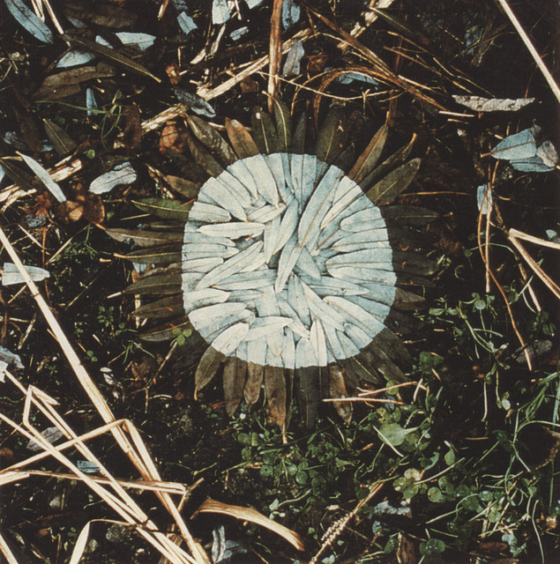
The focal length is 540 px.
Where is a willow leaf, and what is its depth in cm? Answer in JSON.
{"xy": [145, 236], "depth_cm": 69.1}
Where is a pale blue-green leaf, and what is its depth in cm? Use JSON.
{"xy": [317, 207], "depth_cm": 69.3}
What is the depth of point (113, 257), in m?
0.707
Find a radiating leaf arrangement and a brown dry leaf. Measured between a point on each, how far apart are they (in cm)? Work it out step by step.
Radiating leaf arrangement: pixel (287, 263), depth ≈ 69.2 cm
Brown dry leaf: pixel (252, 519), depth ≈ 69.4 cm
Gap in the image plane ≈ 33.3 cm
Depth gap = 69.4 − 69.2 = 0.2 cm
Distance = √(gap in the image plane² + depth gap²) = √(33.3² + 0.2²) = 33.3 cm
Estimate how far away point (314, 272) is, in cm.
69.6
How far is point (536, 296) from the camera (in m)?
0.711
